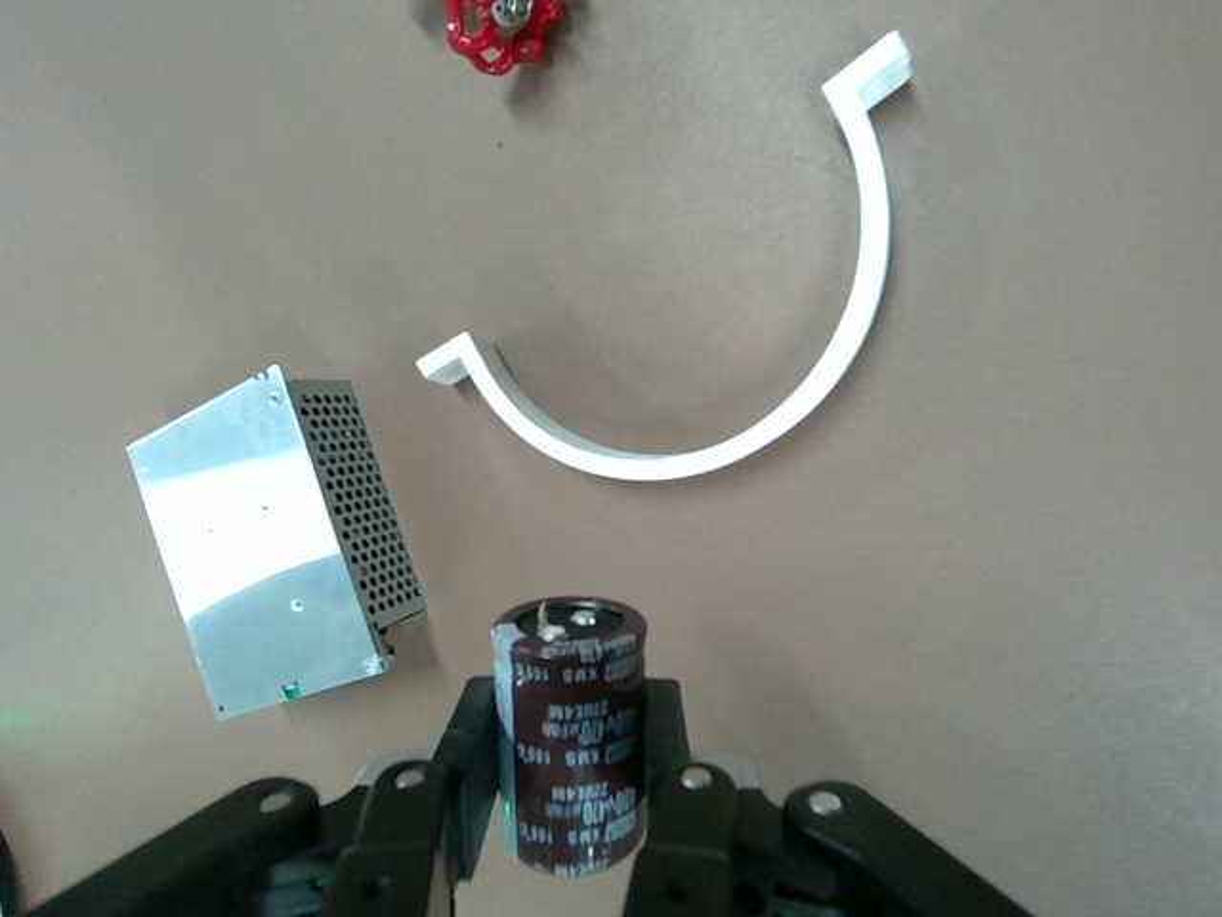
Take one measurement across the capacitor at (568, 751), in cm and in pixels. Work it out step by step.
Real size ≈ 5.2 cm
Edge pixels: (568, 597), (568, 875)
Size in pixels = 875 − 597 = 278 px
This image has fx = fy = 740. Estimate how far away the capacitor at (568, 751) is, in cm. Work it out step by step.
Depth = focal length × real size / size in pixels = 740 × 5.2 / 278 = 13.8 cm
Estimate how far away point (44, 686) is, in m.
0.421
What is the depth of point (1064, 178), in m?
0.227
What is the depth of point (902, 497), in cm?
25.3
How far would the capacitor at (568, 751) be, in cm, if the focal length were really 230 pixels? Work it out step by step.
Depth = focal length × real size / size in pixels = 230 × 5.2 / 278 = 4.3 cm
